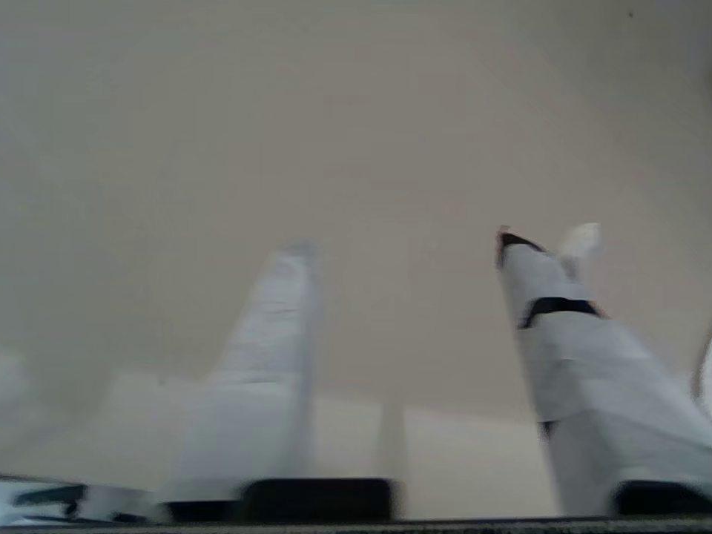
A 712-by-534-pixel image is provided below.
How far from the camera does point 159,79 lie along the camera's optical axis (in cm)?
24.7

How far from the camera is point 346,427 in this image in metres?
0.19

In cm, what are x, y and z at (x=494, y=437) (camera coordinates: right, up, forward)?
(5.6, -7.0, 19.2)

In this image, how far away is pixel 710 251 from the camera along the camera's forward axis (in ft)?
0.78

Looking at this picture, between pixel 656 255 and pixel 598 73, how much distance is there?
123 millimetres

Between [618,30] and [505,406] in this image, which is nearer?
[505,406]

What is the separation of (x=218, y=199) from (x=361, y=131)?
0.08 metres

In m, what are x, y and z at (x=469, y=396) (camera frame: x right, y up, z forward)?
(0.047, -0.054, 0.197)

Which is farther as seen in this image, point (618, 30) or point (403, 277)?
point (618, 30)

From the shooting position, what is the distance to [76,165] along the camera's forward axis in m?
0.23

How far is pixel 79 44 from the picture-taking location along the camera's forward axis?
252mm

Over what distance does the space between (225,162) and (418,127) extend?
0.330ft

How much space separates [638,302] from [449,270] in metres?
0.09

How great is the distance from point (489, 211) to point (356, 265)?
0.241ft

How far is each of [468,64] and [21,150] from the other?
0.773 ft

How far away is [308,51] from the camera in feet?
0.88

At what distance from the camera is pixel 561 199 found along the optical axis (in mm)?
241

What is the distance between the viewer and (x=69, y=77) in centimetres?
24.3

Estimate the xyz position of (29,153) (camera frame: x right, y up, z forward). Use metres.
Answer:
(-0.153, 0.053, 0.228)

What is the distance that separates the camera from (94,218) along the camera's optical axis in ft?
0.71

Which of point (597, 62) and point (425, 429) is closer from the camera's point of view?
point (425, 429)
